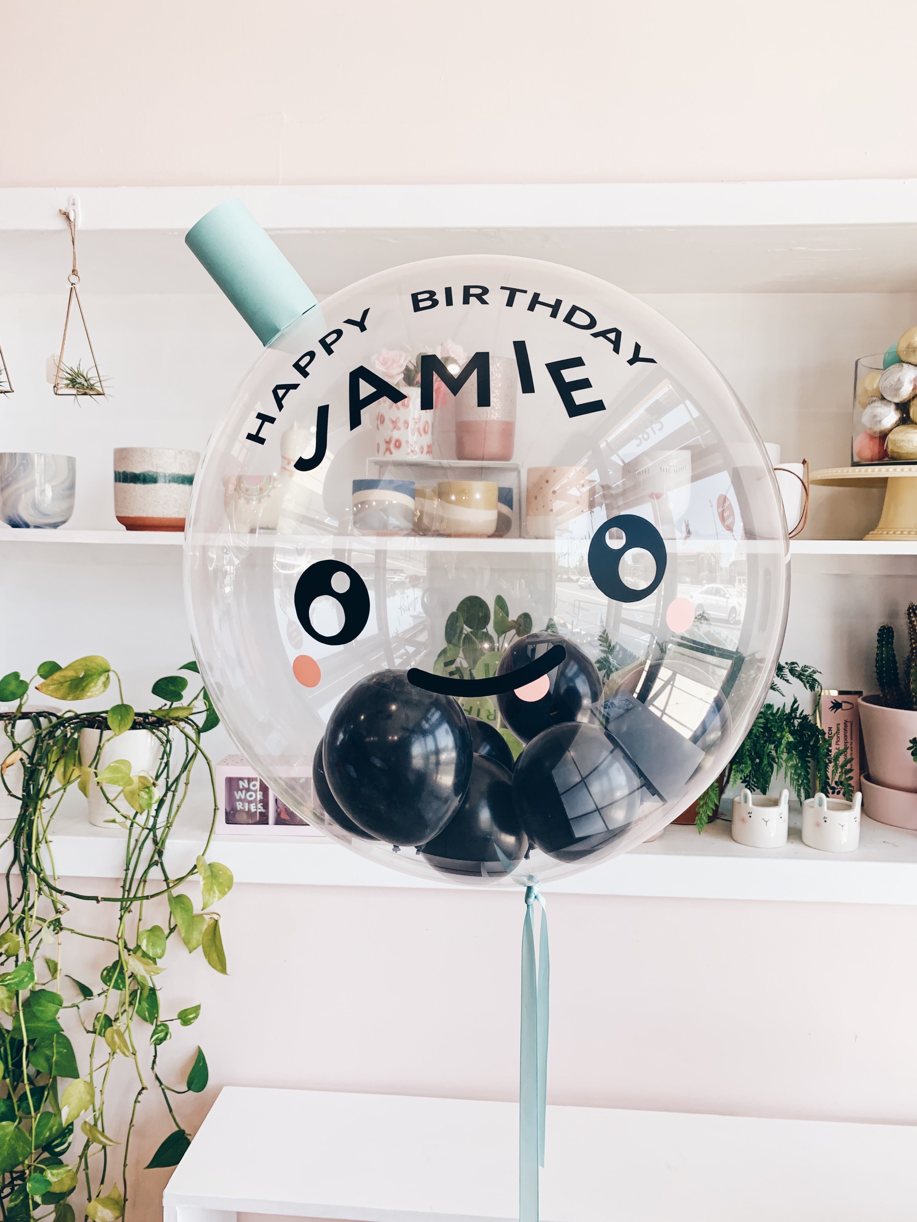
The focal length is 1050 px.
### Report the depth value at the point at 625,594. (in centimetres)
Roughly 68.2 centimetres from the viewpoint.

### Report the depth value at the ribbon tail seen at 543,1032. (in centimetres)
Roughly 84.7 centimetres from the viewpoint.

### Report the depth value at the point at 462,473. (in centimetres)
Roughly 68.6 centimetres from the viewpoint.

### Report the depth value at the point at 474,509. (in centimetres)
Roughly 69.0 centimetres from the viewpoint.

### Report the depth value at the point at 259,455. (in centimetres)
Roughly 72.4 centimetres from the viewpoint.

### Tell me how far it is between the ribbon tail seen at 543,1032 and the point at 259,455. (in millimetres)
505 millimetres

